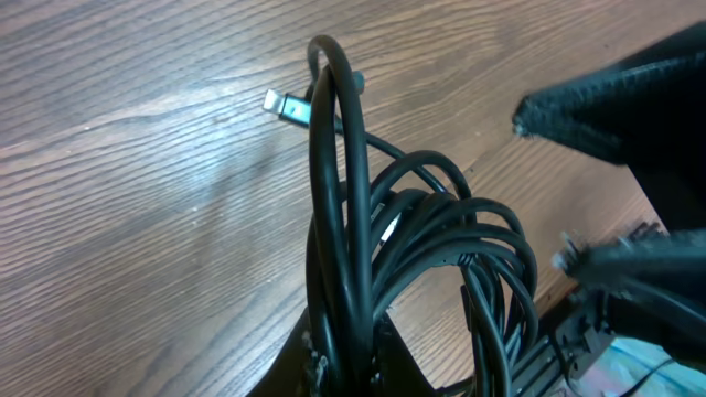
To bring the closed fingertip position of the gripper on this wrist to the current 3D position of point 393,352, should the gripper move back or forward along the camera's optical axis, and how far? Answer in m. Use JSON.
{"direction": "back", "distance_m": 0.027}

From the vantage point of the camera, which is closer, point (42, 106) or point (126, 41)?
point (42, 106)

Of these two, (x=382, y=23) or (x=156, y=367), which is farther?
(x=382, y=23)

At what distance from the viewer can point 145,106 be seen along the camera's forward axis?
25.5 cm

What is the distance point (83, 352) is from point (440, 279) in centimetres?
29.2

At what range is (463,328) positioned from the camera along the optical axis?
365 millimetres

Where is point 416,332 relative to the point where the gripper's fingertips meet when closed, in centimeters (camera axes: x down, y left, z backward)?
(9.4, -6.0, -24.6)

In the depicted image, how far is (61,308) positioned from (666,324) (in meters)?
0.50

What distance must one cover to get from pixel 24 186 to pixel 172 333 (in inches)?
5.33

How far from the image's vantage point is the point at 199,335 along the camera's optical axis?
26.5cm

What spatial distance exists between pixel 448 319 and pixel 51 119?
1.187 feet

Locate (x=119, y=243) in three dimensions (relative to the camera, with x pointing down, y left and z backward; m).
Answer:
(0.031, 0.163, -0.247)

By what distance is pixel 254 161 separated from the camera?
286mm

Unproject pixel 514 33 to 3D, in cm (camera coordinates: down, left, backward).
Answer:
(-19.0, -18.4, -40.8)

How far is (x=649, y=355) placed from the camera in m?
0.40

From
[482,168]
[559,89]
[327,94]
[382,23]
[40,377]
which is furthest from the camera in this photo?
[482,168]

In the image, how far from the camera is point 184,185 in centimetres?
26.5

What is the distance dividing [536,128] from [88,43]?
285 mm

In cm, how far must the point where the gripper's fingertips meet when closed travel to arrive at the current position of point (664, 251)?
9.2

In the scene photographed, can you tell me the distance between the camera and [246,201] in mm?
282

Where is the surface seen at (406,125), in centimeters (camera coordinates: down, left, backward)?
(-7.1, -5.0, -34.4)

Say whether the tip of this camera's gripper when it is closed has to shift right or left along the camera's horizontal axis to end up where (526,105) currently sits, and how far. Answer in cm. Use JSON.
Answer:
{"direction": "right", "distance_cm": 7.2}

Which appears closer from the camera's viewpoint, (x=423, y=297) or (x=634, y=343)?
(x=423, y=297)

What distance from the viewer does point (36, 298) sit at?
0.23 metres

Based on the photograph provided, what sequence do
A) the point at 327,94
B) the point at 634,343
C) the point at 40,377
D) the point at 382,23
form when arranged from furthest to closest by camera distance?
the point at 634,343, the point at 382,23, the point at 40,377, the point at 327,94

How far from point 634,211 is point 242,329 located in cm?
52.7

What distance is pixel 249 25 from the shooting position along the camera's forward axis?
0.943 ft
